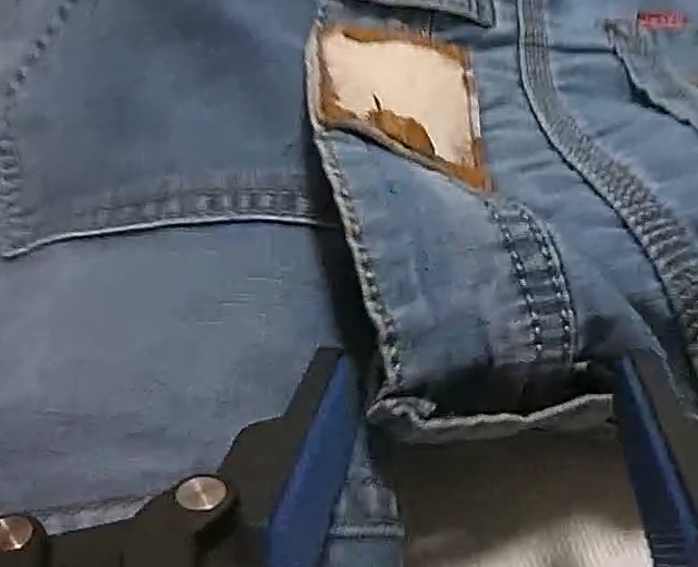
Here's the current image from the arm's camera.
Say the depth of the spot at <105, 84>. [mm] Leave out the unit.

181

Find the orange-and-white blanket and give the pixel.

orange-and-white blanket not visible

Give a pixel on the jeans, and its distance along the optical axis in mm.

<611, 170>, 148 millimeters

